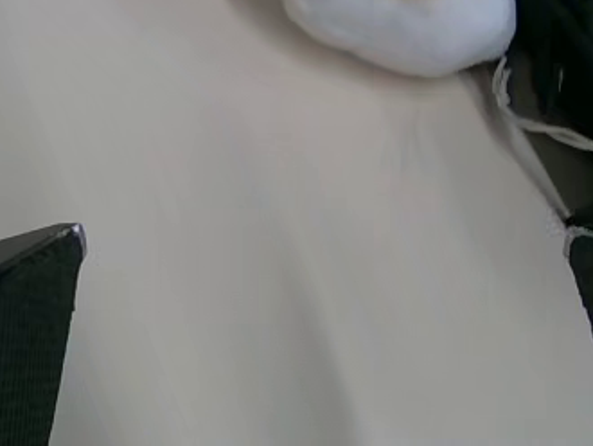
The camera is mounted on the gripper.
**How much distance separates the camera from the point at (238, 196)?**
It's roughly 7.5 in from the lens.

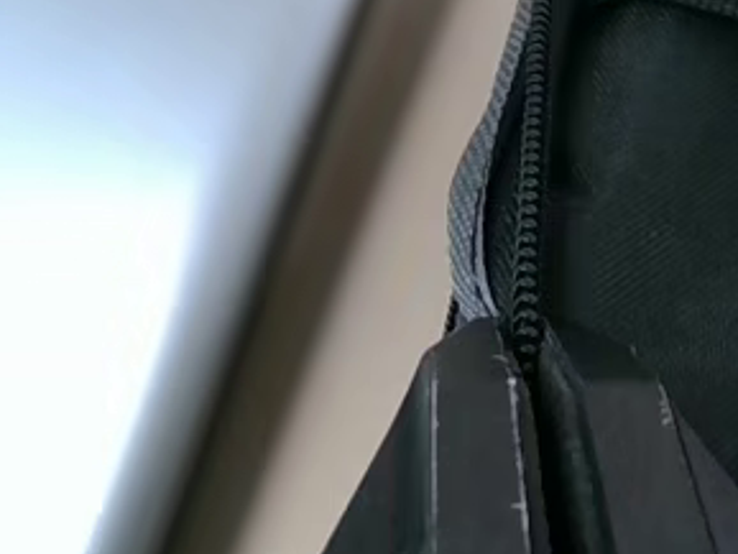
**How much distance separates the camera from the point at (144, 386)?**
It's roughly 5.2 in from the lens.

